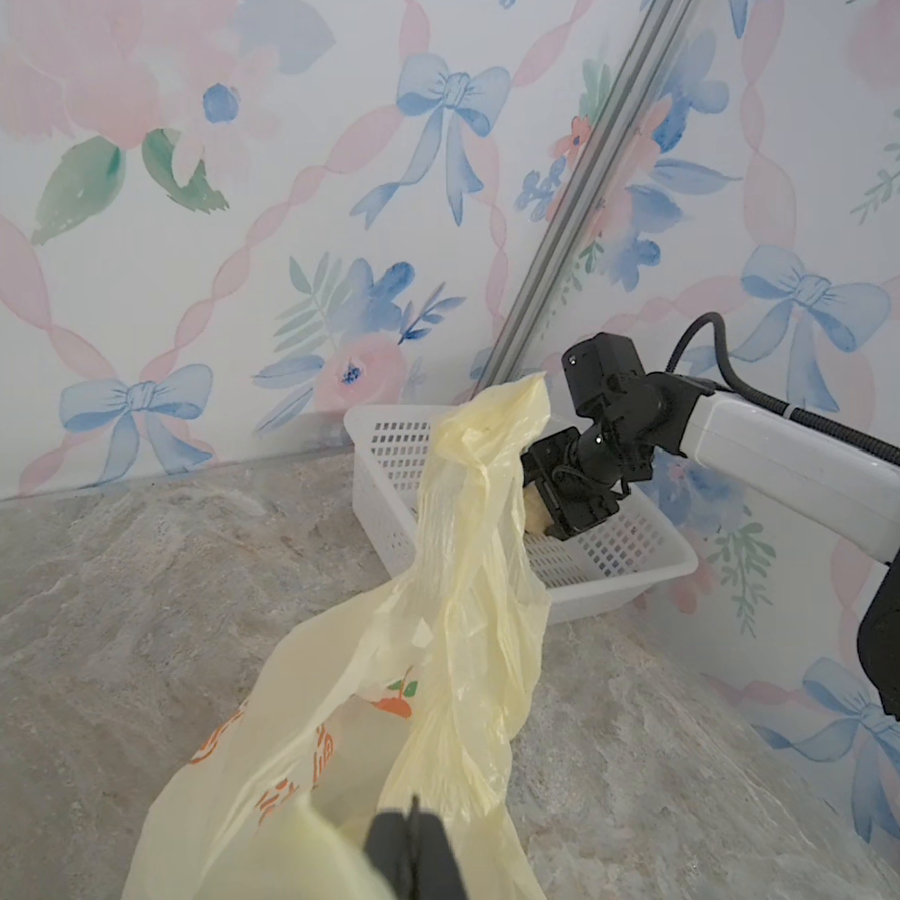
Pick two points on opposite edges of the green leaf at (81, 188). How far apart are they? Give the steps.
True size: about 8.1 cm
Edge pixels: (52, 238), (109, 142)
Apparent size = sqrt((109 - 52)^2 + (238 - 142)^2) = 112 px
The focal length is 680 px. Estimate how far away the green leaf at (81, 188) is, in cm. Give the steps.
Depth = focal length * true size / apparent size = 680 * 8.1 / 112 = 49.2 cm
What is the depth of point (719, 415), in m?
0.521
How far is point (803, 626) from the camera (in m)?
0.727
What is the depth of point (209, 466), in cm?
74.4
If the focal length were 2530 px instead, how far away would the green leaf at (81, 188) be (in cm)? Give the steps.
Depth = focal length * true size / apparent size = 2530 * 8.1 / 112 = 183.0 cm
